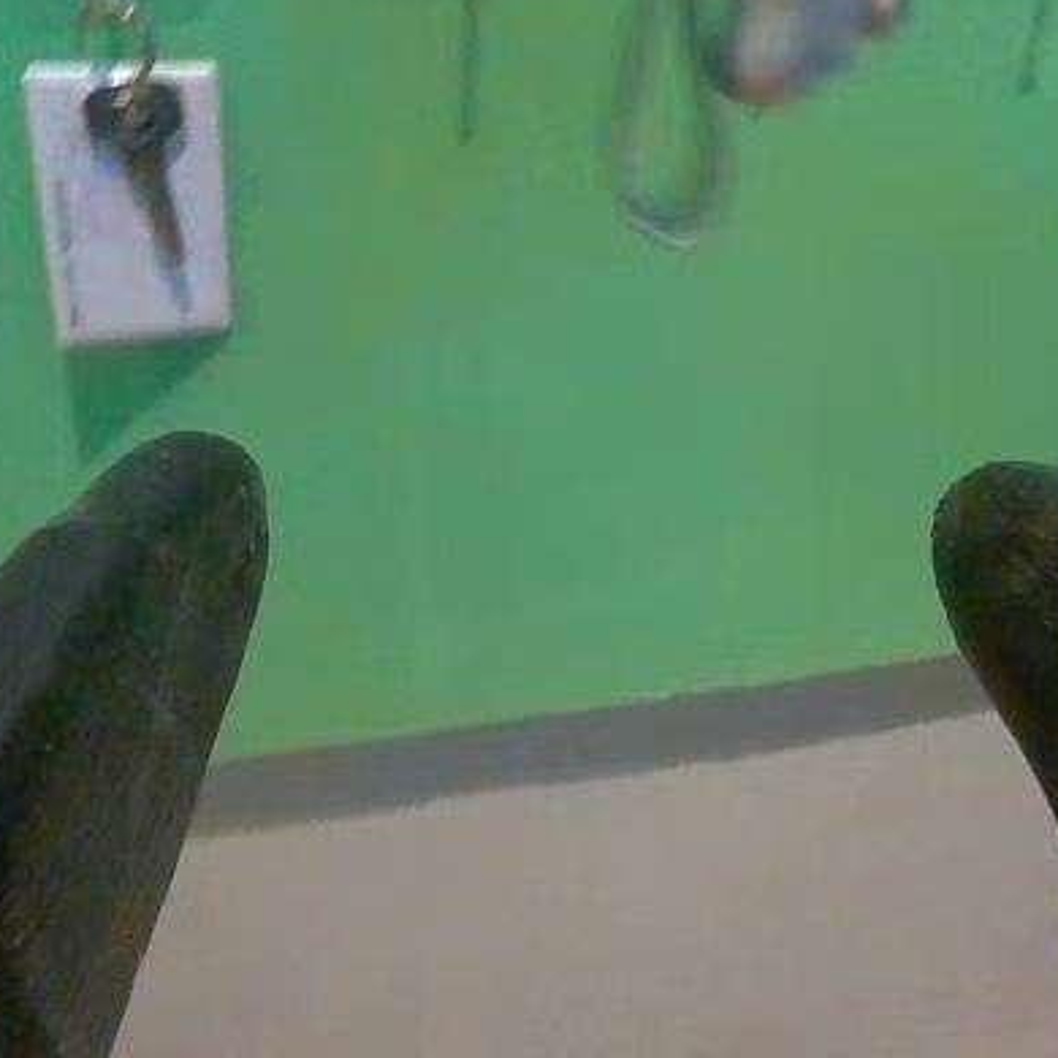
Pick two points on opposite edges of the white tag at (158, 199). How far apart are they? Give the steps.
Real span ≈ 5.3 cm
Opposite edges: (39, 205), (223, 196)
Span in the image = √((223 - 39)² + (205 - 196)²) = 184 px
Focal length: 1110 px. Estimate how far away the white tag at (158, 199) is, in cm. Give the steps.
Distance = focal length · real span / span in the image = 1110 · 5.3 / 184 = 32.0 cm
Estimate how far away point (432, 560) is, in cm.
43.2
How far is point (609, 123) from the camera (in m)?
0.354
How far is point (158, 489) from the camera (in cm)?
8.4
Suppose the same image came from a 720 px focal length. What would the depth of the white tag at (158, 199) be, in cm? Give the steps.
Distance = focal length · real span / span in the image = 720 · 5.3 / 184 = 20.7 cm
